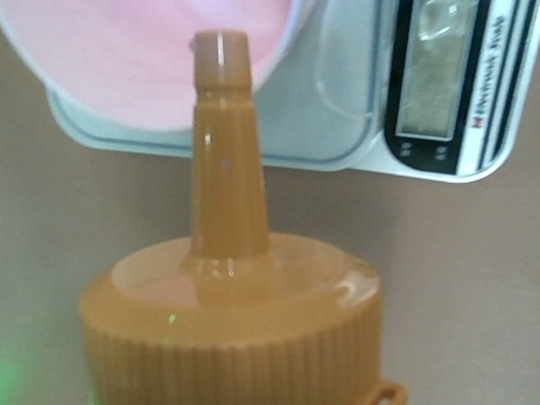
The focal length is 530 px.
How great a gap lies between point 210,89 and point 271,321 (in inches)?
2.87

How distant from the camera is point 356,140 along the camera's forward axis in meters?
0.214

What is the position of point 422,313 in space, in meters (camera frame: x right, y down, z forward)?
(0.083, 0.060, 0.281)

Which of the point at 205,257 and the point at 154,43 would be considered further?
the point at 205,257

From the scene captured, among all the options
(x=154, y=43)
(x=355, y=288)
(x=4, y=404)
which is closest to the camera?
(x=154, y=43)

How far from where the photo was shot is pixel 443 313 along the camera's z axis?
0.909 ft

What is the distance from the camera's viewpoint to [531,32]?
0.634ft

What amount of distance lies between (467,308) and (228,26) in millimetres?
183

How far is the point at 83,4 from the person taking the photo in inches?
5.95

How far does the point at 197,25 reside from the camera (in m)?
0.193

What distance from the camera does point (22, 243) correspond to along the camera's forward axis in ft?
1.153

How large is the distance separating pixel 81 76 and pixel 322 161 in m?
0.107

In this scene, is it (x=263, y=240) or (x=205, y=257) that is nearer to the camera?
(x=205, y=257)

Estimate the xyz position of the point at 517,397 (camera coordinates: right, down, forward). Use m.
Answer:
(0.140, 0.110, 0.285)

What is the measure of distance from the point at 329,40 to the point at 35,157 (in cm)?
19.7

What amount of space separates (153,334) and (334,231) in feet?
0.551

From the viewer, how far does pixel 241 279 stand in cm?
21.9

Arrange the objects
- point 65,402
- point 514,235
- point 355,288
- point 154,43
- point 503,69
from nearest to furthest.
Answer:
1. point 154,43
2. point 503,69
3. point 514,235
4. point 355,288
5. point 65,402

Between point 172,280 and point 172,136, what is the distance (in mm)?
71

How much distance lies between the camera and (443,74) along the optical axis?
208 millimetres

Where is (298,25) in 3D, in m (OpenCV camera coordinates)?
(0.010, -0.058, 0.179)

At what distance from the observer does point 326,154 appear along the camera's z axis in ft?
0.725

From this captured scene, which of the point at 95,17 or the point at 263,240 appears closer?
the point at 95,17
